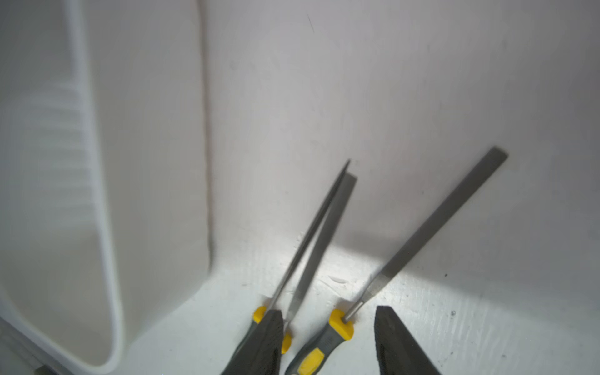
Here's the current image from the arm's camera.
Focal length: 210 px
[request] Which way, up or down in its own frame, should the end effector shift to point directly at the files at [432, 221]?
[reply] Up.
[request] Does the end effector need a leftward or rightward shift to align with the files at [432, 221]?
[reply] Right.
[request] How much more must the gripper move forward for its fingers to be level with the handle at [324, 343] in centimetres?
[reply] Approximately 1.5 cm.
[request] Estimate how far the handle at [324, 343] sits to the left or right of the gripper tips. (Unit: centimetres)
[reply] Right: 0.4 cm.
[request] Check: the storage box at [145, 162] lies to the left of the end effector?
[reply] Yes.
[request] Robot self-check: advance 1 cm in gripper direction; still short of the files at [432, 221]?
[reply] Yes.
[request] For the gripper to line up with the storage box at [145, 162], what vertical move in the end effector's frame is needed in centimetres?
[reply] Up: 5.5 cm.
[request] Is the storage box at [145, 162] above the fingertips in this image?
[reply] Yes.
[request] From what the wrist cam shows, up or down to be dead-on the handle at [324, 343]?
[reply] Down.
